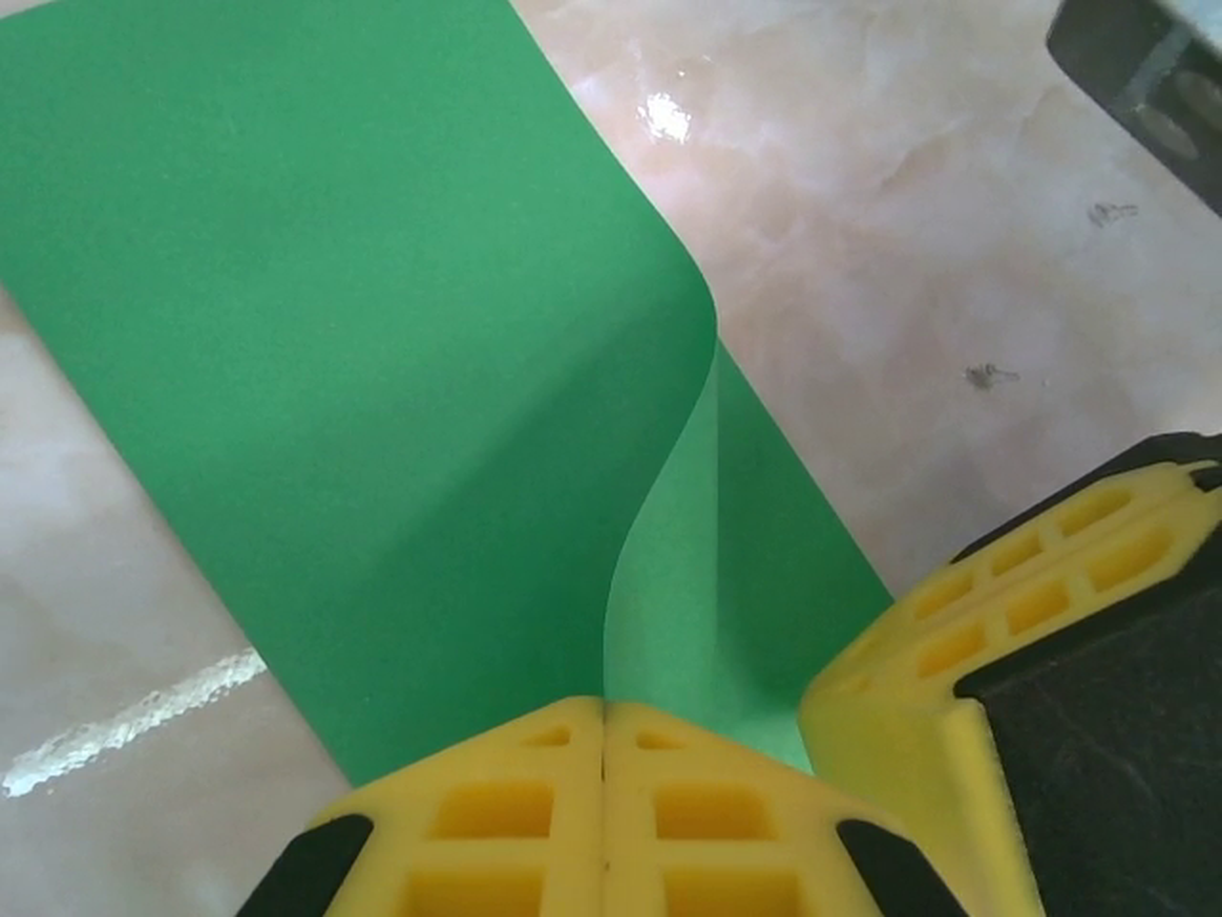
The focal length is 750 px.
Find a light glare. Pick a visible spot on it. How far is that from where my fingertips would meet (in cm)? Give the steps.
Where the fingertips would meet: pixel (605, 739), depth ~ 9.4 cm
Light glare: pixel (665, 115), depth ~ 14.2 cm
Forward = object depth - fingertip depth = 14.2 - 9.4 = 4.8 cm
Right of the fingertips ~ 1.2 cm
Down from the fingertips ~ -10.1 cm
Distance = sqrt(forward**2 + right**2 + down**2) = sqrt(4.8**2 + 1.2**2 + (-10.1)**2) = 11.2 cm
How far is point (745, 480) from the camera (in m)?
0.137
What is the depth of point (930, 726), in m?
0.083
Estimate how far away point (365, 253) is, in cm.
12.5
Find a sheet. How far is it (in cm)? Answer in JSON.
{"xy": [382, 383], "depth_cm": 12.3}
